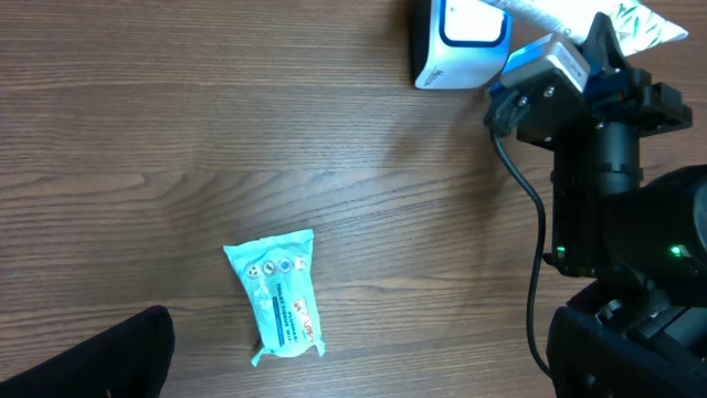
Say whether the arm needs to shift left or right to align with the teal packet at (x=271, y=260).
Left
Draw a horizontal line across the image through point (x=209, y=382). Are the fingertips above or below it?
Above
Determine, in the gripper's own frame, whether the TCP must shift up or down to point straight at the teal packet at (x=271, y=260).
Down
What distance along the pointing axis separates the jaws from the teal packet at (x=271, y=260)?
217 mm
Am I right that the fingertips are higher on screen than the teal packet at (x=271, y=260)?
No
